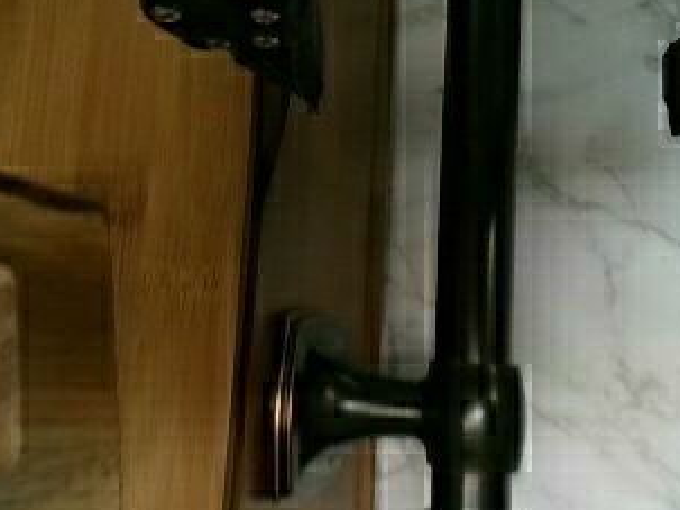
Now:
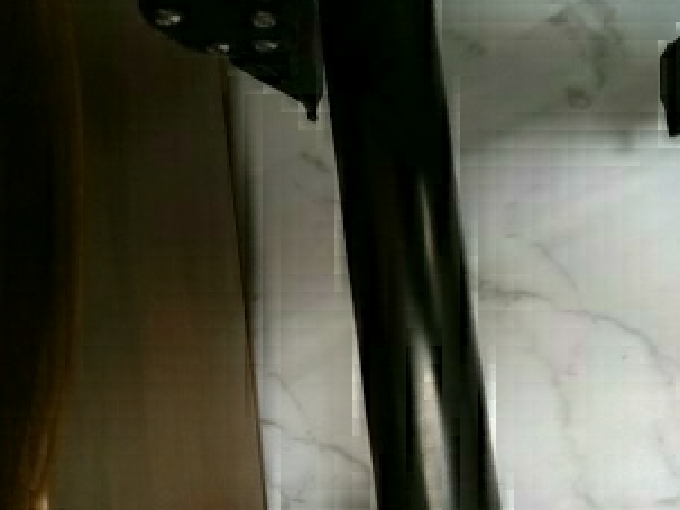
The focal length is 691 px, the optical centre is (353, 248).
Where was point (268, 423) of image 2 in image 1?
[388, 281]
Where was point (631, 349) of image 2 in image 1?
[670, 254]
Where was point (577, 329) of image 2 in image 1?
[630, 235]
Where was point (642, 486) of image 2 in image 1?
[664, 357]
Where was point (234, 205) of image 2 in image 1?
[383, 123]
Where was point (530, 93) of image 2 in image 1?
[618, 57]
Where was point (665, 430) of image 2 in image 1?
out of view
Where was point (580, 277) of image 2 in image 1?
[637, 197]
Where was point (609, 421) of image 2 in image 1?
[645, 306]
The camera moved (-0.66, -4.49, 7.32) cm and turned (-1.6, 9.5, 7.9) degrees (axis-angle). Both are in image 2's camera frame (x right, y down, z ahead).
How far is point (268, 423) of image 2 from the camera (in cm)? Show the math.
Match in image 1: (388, 281)
Lens distortion: small
Corrected for the turn = (388, 281) rotated by (1.6, -9.5, -7.9) degrees = (276, 265)
Shift in y = 265 − 423 = -158 px
Pixels from centre = 265 − 248 = 17 px
Depth = (focal length × move down − pixels from centre × move ahead) ÷ shift = (691 × (-4.49) − 17 × 7.32) ÷ (-158) = (-3102.59 − 124.44) ÷ (-158) = -3227.03 ÷ (-158) = 20.4 cm
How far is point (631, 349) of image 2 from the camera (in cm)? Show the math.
Match in image 1: (670, 254)
Lens distortion: small
Corrected for the turn = (670, 254) rotated by (1.6, -9.5, -7.9) degrees = (537, 201)
Shift in y = 201 − 349 = -148 px
Pixels from centre = 201 − 248 = -47 px
Depth = (focal length × move down − pixels from centre × move ahead) ÷ shift = (691 × (-4.49) − (-47) × 7.32) ÷ (-148) = (-3102.59 − (-344.04)) ÷ (-148) = -2758.55 ÷ (-148) = 18.6 cm
